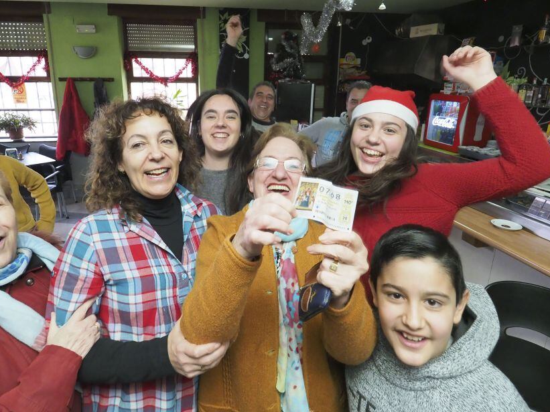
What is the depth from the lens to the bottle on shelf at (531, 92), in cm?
469.5
